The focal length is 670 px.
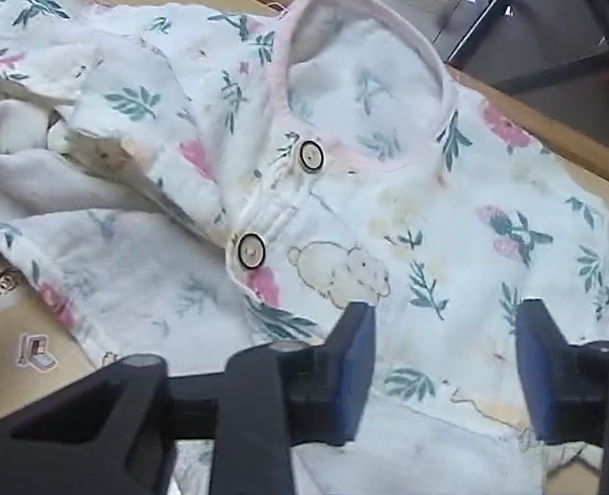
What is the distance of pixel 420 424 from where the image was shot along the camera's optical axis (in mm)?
248

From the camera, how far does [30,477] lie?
6.5 cm

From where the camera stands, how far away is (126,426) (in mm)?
79

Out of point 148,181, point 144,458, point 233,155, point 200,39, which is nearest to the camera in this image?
point 144,458

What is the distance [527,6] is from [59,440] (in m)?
1.267

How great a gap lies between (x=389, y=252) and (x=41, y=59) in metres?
0.204

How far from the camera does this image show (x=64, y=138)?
1.006ft

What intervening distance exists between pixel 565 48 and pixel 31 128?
1.037m

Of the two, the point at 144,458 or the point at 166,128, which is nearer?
the point at 144,458

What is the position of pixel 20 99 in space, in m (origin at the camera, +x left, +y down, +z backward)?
(0.148, -0.069, -0.314)

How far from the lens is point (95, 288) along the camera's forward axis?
284mm

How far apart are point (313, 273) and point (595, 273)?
132mm

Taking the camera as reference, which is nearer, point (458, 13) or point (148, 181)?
point (148, 181)

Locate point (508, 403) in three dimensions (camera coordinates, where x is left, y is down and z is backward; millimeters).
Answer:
(-81, 66, -261)

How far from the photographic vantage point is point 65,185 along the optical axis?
0.293 meters

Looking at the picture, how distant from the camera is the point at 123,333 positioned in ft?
0.928

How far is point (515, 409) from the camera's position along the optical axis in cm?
25.8

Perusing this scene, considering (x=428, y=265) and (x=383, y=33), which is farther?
(x=383, y=33)

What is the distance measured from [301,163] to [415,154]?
5.8 cm

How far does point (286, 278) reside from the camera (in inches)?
11.09

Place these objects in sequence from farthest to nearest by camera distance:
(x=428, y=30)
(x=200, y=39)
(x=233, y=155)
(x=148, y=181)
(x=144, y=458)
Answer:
(x=428, y=30) > (x=200, y=39) > (x=233, y=155) > (x=148, y=181) > (x=144, y=458)

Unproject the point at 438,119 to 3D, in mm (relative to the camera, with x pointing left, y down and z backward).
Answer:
(-68, -65, -334)

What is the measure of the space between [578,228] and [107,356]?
0.749 ft
